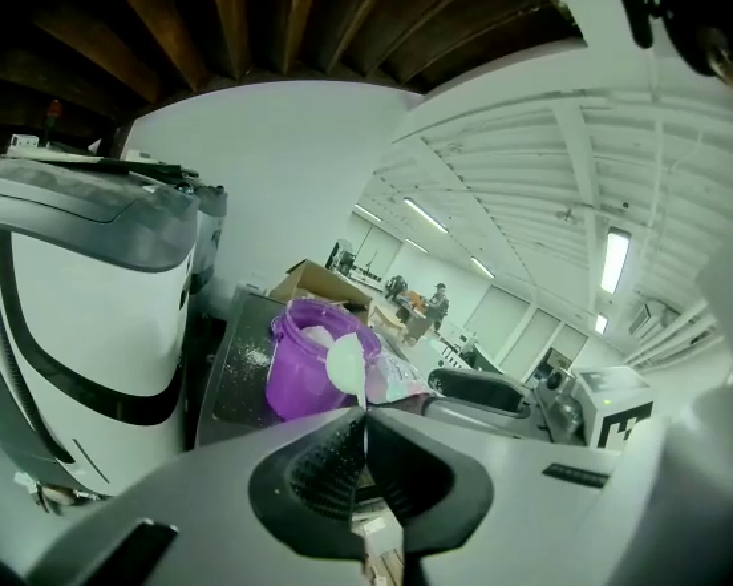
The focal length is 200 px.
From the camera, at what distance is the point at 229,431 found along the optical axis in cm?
20.4

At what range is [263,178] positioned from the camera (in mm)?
1227

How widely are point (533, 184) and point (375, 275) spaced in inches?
170.14

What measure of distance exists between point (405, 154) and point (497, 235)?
81.16 inches

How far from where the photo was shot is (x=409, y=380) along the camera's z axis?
0.485m

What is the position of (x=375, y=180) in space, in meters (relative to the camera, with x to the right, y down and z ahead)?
(0.192, -2.422, 4.046)

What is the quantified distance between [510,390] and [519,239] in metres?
3.650

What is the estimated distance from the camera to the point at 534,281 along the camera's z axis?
12.191ft

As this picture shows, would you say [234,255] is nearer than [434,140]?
Yes

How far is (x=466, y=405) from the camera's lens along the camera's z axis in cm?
12.9

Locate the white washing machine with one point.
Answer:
[81,312]

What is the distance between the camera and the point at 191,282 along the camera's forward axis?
0.793 metres

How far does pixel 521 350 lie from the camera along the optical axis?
445.2cm

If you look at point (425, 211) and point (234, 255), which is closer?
point (234, 255)

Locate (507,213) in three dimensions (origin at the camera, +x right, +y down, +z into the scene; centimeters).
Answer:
(194.5, -112.7, 239.5)

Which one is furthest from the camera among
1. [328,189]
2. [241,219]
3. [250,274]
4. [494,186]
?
[494,186]

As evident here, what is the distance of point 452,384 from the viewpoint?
186 millimetres

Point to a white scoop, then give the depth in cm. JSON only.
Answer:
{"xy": [347, 363], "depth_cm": 13.8}

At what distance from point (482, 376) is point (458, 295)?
582.0cm
